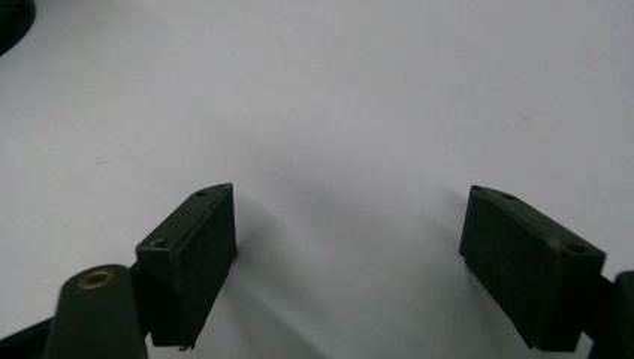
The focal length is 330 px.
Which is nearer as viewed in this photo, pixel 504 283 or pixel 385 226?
pixel 504 283

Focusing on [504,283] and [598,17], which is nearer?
[504,283]

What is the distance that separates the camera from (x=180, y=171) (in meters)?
0.118

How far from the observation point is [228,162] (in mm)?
120

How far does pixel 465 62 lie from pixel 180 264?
0.145 meters

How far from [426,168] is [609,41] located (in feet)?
0.394

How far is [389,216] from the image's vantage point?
0.110 metres

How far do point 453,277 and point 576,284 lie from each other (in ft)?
0.148

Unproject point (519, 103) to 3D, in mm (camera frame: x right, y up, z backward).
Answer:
(84, 31, -134)

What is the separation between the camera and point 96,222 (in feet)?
0.357

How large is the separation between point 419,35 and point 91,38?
15.9 centimetres

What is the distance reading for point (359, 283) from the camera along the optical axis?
0.099 metres

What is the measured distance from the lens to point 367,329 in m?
0.093

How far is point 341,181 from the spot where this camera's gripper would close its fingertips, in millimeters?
7

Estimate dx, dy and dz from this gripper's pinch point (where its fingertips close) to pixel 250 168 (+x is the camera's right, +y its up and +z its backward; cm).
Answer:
(-3.3, 1.1, -0.7)

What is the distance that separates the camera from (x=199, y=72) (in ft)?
0.473

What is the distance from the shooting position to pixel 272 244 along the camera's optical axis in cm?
10.5

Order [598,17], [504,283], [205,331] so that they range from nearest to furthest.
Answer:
[504,283] → [205,331] → [598,17]

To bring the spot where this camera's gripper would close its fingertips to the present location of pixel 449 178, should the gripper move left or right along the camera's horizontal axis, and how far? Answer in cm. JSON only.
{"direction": "right", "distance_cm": 3.9}

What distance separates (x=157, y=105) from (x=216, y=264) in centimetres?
8.8

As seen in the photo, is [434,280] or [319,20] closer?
[434,280]

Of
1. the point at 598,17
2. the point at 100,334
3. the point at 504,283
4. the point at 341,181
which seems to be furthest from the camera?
the point at 598,17

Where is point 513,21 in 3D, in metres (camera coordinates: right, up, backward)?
(0.098, 0.079, -0.161)

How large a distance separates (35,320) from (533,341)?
12.5cm

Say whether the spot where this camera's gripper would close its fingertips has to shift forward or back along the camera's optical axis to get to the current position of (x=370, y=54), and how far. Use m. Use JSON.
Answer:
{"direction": "forward", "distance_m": 0.037}

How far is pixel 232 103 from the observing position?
0.442ft

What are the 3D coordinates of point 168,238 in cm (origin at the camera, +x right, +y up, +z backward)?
(-2.9, -1.1, -6.3)
